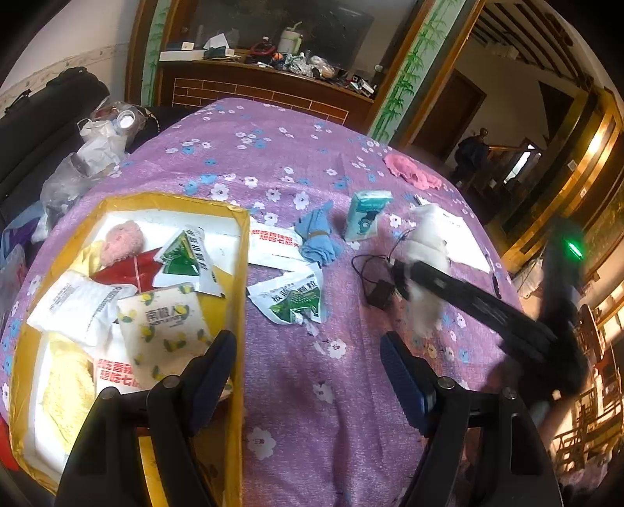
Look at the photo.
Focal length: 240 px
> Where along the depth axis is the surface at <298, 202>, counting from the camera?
Around 333 millimetres.
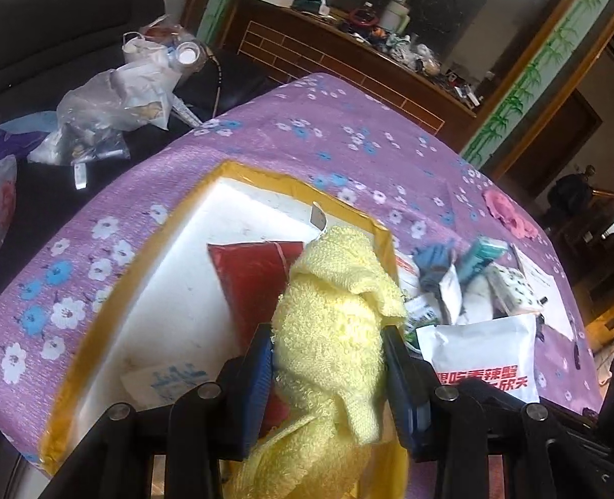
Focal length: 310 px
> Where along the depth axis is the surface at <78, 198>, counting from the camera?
Around 569 millimetres.
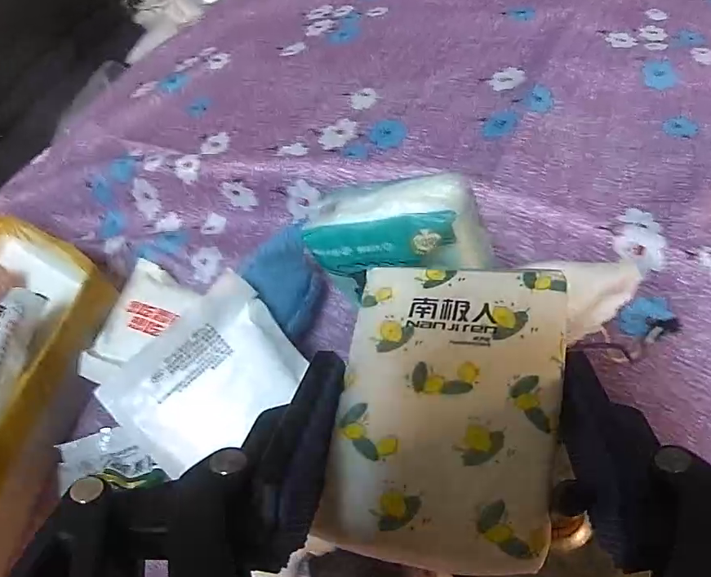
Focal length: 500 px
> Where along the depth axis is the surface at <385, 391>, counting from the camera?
Around 110 millimetres.
